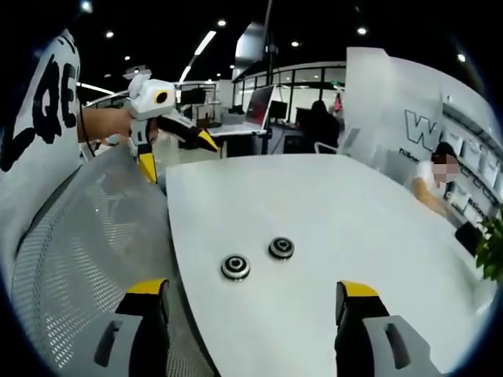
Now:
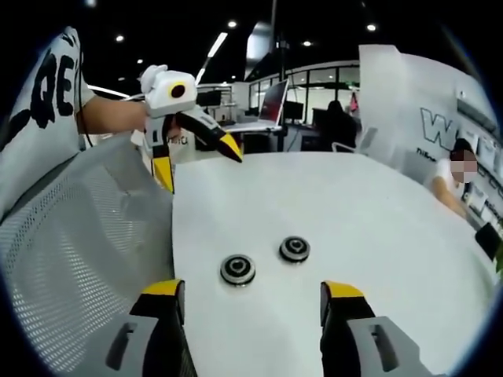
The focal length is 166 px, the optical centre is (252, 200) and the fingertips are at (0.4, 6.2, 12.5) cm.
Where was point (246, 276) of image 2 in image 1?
[243, 272]
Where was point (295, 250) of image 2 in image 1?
[282, 248]
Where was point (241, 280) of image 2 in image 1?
[239, 275]
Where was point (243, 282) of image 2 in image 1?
[240, 277]
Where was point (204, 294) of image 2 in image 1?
[207, 287]
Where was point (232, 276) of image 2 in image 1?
[231, 271]
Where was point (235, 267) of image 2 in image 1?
[233, 264]
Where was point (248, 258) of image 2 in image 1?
[244, 256]
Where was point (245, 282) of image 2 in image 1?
[242, 277]
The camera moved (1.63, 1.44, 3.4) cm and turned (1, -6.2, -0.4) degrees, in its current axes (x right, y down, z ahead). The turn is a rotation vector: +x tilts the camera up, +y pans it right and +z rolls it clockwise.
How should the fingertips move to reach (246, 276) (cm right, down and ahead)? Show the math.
Same point in image 1: (243, 272)
Lens distortion: small
Without the rotation = (243, 272) rotated by (-1, 6.2, 0.4) degrees = (260, 275)
Parallax in x = 260 - 246 = 14 px
Pixels from centre = 260 - 252 = 8 px
Depth = (focal length · move right - pixels from centre · move ahead) / parallax = (166 · 1.63 - 8 · 3.4) / 14 = (270.58 - 27.2) / 14 = 243.38 / 14 = 17.4 cm
Right of the camera ≈ -0.7 cm
Down from the camera ≈ 8.6 cm
From the fingertips = (right, down, depth) - fingertips = (-0.7, 8.6, 17.4) - (0.4, 6.2, 12.5) = (-1.1, 2.4, 4.9) cm
If I closed now, would that point be between the fingertips? no
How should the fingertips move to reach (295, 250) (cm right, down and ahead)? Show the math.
Same point in image 1: (282, 248)
Lens distortion: small
Without the rotation = (282, 248) rotated by (-1, 6.2, 0.4) degrees = (301, 253)
Parallax in x = 301 - 295 = 6 px, too small to triangulate
Depth by eye ≈ 21.3 cm
Right of the camera ≈ 5.7 cm
Down from the camera ≈ 6.7 cm
From the fingertips = (right, down, depth) - fingertips = (5.7, 6.7, 21.3) - (0.4, 6.2, 12.5) = (5.3, 0.5, 8.8) cm
If I closed now, would that point be between the fingertips? no
